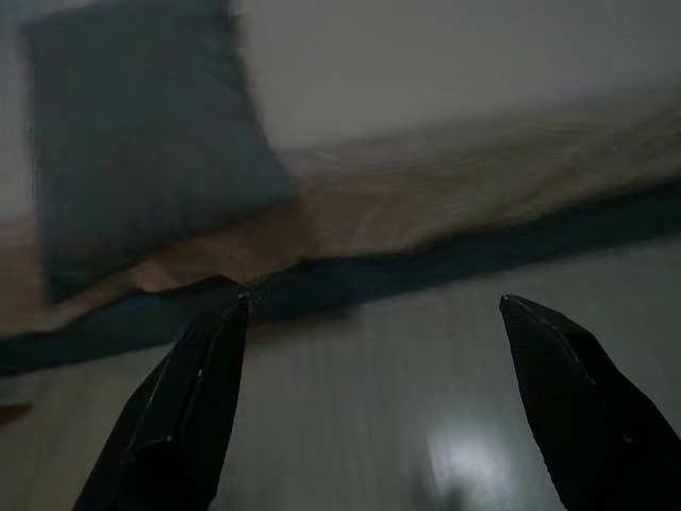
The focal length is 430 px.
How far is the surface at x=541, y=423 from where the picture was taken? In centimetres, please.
9.3 centimetres
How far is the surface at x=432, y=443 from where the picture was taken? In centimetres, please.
72.5 centimetres
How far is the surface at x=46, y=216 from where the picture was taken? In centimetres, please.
47.4 centimetres
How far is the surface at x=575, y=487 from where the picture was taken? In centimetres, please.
7.9 centimetres
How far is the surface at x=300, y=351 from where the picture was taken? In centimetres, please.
88.2 centimetres
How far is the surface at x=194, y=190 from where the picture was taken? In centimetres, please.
43.5 centimetres
